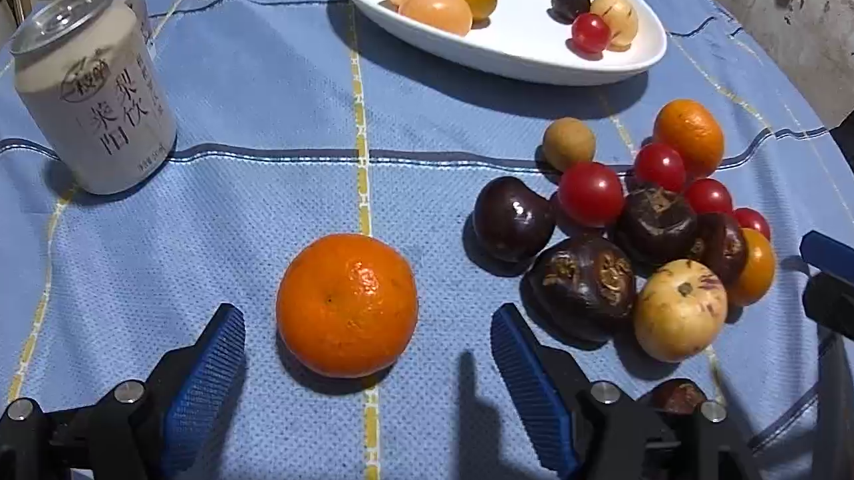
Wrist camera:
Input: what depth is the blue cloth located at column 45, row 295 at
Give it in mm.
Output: 144 millimeters.
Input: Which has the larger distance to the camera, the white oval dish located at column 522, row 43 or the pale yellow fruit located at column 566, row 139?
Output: The white oval dish is more distant.
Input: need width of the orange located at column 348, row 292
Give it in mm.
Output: 42 millimeters wide.
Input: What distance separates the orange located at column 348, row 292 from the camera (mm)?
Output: Around 114 millimeters.
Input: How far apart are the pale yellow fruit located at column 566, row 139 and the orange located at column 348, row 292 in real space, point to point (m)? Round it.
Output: My estimate is 0.13 meters.
